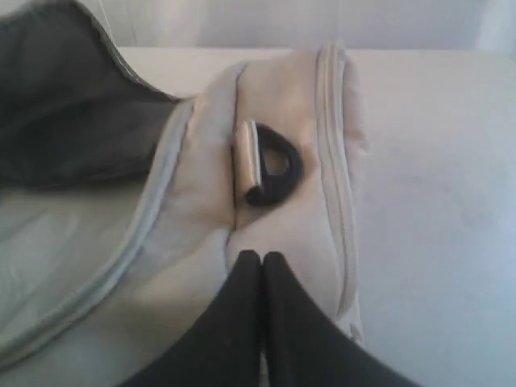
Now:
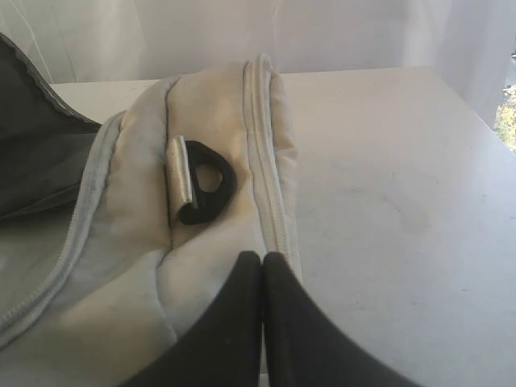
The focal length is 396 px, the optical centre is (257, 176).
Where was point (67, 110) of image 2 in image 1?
[134, 77]
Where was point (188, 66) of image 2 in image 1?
[247, 36]
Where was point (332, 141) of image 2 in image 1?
[393, 126]
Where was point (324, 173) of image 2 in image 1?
[383, 160]
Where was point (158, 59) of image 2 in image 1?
[219, 27]
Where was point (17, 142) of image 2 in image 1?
[89, 107]
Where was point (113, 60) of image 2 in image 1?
[175, 27]
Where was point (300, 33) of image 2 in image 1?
[367, 7]
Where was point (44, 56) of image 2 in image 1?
[110, 19]
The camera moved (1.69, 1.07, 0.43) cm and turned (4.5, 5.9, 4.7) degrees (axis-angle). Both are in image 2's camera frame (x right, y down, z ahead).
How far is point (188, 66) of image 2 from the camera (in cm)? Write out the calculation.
In image 1: (247, 36)
Lens distortion: small
With the camera's turn undone = (247, 36) rotated by (-4.5, -5.9, -4.7) degrees = (197, 72)
Parallax in x = 197 - 188 = 9 px, too small to triangulate
Depth by eye: about 77.0 cm
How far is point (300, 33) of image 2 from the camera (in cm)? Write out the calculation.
In image 1: (367, 7)
Lens distortion: small
With the camera's turn undone = (367, 7) rotated by (-4.5, -5.9, -4.7) degrees = (309, 39)
Parallax in x = 309 - 300 = 9 px, too small to triangulate
Depth by eye: about 72.8 cm
